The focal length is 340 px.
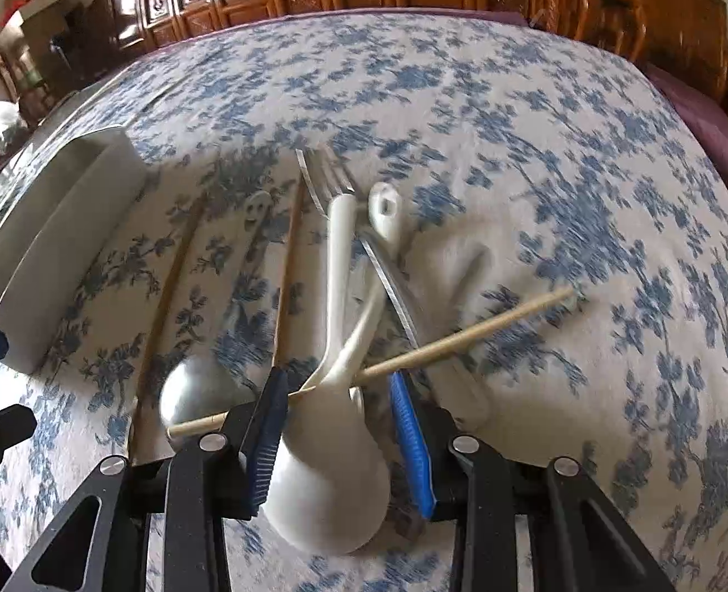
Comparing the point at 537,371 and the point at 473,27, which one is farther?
the point at 473,27

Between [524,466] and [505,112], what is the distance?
264 mm

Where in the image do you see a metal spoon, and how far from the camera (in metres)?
(198,392), 0.129 metres

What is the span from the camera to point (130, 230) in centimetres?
20.7

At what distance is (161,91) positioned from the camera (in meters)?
0.361

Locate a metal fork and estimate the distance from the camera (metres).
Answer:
(323,176), 0.208 metres

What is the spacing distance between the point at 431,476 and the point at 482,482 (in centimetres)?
1.2

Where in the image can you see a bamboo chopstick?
(476, 331)

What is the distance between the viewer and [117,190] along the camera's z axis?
8.05 inches

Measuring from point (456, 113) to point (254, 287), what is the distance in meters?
0.203

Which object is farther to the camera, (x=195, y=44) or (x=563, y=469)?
(x=195, y=44)

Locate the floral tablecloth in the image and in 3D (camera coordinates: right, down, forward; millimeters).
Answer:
[537, 131], at (137, -126, 220)

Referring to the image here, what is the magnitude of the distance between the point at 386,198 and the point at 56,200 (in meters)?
0.322

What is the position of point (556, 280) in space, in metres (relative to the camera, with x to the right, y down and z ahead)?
(0.099, -0.008, 0.155)

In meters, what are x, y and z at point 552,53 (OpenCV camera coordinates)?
(0.262, -0.324, 0.321)

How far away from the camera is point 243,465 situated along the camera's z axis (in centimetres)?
7.0

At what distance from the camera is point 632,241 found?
16.3cm

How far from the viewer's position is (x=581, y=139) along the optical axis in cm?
21.5

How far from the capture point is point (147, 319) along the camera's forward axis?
0.544ft

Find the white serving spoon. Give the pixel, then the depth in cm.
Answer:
(329,498), 9.4 cm

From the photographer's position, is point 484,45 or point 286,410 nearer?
point 286,410

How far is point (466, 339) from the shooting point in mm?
141
